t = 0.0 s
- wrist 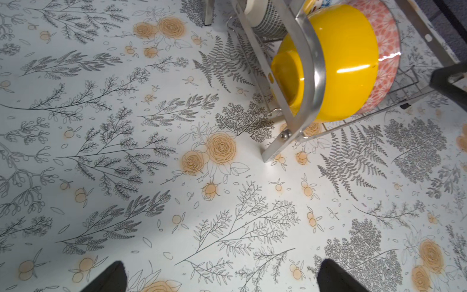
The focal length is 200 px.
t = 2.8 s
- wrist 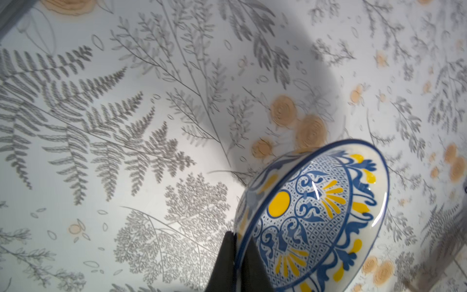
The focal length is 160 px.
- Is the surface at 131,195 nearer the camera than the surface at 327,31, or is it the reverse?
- The surface at 131,195
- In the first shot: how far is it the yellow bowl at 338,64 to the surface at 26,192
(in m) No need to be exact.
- Roughly 0.31 m
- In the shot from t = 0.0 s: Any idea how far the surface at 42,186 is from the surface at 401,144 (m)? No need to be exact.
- Roughly 0.51 m
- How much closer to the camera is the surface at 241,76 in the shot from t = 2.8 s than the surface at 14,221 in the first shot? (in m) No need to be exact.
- 0.03 m
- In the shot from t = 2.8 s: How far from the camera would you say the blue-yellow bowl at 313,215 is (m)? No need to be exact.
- Roughly 0.14 m
